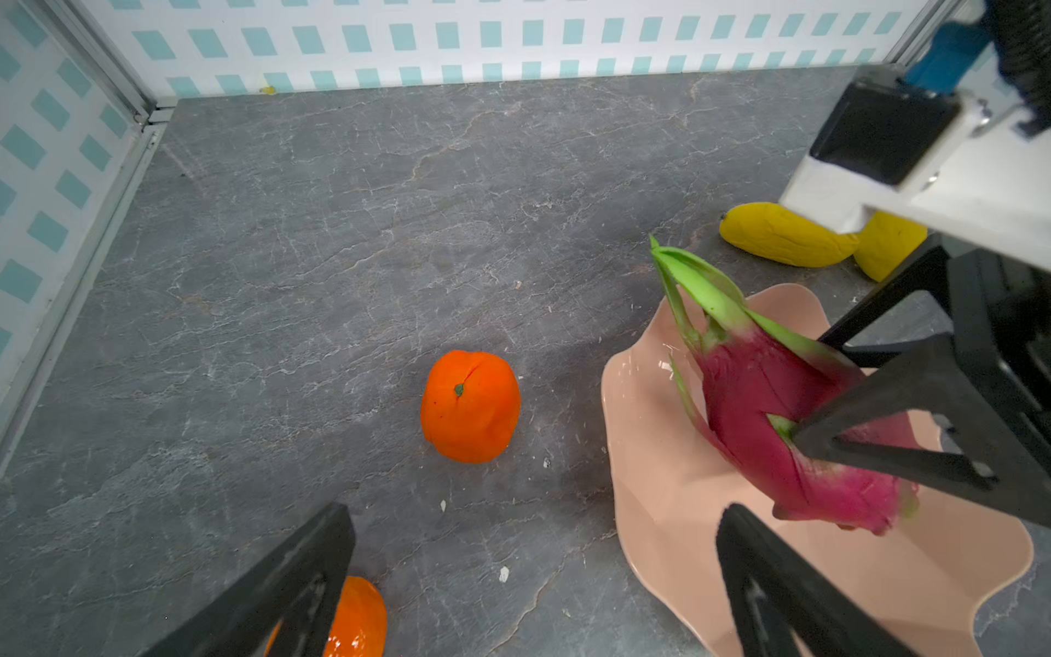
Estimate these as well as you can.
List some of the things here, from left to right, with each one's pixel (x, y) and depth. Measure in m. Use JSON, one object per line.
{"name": "orange fruit", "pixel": [358, 628], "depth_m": 0.203}
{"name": "orange fruit", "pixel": [471, 408], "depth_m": 0.233}
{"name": "yellow mango", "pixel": [768, 230], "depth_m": 0.366}

